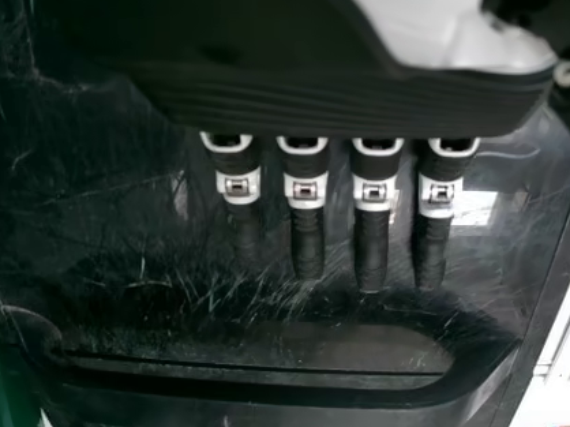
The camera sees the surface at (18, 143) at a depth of 17 cm.
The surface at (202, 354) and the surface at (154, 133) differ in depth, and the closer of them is the surface at (154, 133).
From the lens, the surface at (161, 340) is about 21 cm away.
